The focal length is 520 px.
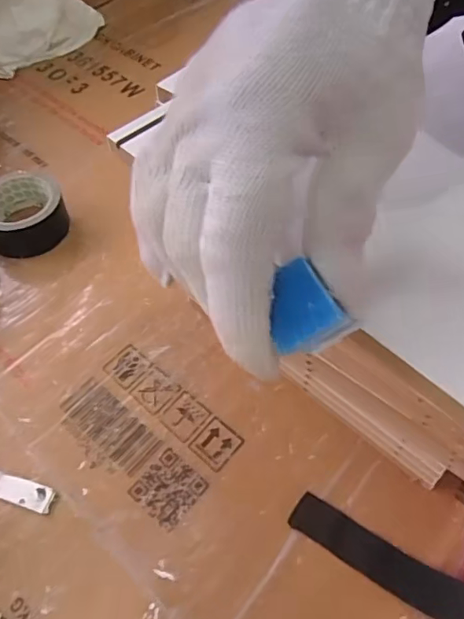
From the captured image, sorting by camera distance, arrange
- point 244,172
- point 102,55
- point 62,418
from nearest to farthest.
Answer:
point 244,172
point 62,418
point 102,55

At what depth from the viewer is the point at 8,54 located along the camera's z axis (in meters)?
0.75

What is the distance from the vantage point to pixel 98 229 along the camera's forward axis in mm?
606

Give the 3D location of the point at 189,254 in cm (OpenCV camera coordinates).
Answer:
(-1.4, -1.9, 17.0)

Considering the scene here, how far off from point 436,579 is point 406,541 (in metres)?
0.03

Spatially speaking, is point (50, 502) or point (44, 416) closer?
point (50, 502)

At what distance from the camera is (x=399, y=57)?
0.15m

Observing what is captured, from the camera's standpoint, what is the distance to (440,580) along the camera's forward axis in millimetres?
403

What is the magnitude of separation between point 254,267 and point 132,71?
74.5cm

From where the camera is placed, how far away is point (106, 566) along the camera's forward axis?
41.9 centimetres

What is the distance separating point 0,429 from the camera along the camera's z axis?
0.48m

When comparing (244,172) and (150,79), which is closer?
(244,172)

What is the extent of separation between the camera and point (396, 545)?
42.6 cm

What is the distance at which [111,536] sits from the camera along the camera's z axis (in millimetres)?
431

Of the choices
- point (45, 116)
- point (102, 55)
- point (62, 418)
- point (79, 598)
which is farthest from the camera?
point (102, 55)

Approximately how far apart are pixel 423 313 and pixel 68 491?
0.36m

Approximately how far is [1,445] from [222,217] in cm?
40.4

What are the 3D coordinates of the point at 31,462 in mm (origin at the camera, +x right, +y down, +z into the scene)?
(-175, 130, 462)

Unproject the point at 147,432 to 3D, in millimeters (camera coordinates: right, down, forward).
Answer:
(-77, 108, 479)

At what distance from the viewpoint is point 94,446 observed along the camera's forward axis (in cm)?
47.0

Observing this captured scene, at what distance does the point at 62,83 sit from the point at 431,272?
0.73 meters

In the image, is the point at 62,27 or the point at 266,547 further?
the point at 62,27

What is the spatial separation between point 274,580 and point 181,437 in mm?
134
